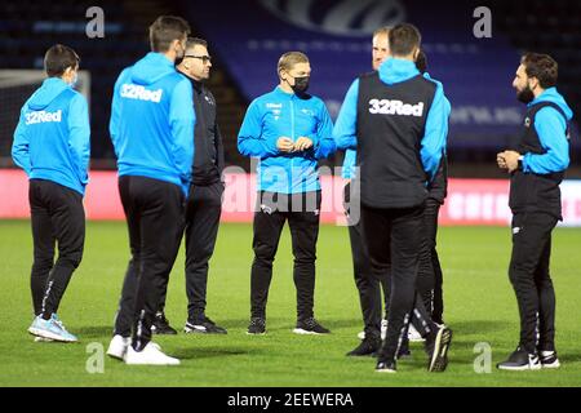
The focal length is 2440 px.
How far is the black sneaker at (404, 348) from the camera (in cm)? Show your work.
Edge pixels: (404, 337), (404, 357)
Physical span parallel to the image plane ~ 13.3 cm
Span in pixels = 357 - 337 = 20 px
Depth = focal length * physical span / span in pixels = 2440 * 13.3 / 20 = 1622.6 cm
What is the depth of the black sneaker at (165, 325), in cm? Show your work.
Edge pixels: (152, 331), (177, 331)
Physical span parallel to the image plane ~ 18.9 cm
Span in pixels = 177 - 152 = 25 px
Depth = focal length * physical span / span in pixels = 2440 * 18.9 / 25 = 1844.6 cm
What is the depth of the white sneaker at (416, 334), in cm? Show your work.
Edge pixels: (409, 324), (422, 342)
Physical span parallel to the image plane ~ 16.4 cm
Span in pixels = sqrt((422 - 409)**2 + (342 - 324)**2) = 22 px
Depth = focal length * physical span / span in pixels = 2440 * 16.4 / 22 = 1818.9 cm
